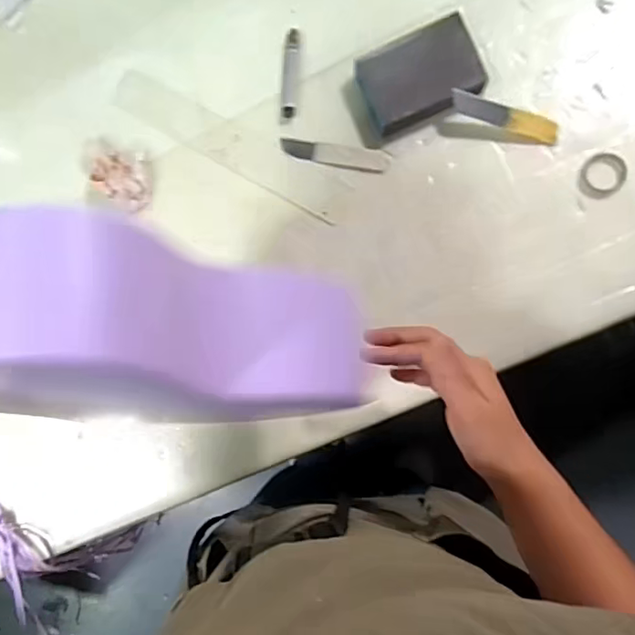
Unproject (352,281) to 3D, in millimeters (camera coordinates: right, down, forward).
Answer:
(31, -32, 548)

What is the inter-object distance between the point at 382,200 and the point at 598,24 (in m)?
0.241

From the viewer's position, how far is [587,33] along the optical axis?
0.568 metres

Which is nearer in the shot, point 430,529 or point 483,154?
point 430,529

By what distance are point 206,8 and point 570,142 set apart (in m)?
0.371

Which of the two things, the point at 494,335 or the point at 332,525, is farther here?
the point at 494,335

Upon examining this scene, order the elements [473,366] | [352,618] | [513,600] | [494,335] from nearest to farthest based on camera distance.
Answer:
[352,618] < [513,600] < [473,366] < [494,335]

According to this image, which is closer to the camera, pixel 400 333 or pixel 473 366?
pixel 473 366

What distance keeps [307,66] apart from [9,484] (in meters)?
0.515

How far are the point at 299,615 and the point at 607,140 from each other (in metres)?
0.499

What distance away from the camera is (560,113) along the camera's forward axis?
559 mm

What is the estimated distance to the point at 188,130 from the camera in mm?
570

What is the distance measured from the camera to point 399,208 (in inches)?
21.76

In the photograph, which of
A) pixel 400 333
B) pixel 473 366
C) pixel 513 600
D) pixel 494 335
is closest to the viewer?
pixel 513 600

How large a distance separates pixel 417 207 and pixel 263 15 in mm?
243

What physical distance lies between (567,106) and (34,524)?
64.4 cm

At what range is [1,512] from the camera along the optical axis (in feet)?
1.714

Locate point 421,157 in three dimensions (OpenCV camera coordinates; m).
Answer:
(0.093, -0.146, 0.559)

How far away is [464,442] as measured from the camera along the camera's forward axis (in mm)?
395

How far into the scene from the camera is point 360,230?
21.64 inches

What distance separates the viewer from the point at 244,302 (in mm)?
287

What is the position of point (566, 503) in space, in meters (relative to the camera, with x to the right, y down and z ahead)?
(0.165, 0.127, 0.390)

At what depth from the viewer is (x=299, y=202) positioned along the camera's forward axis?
21.79 inches
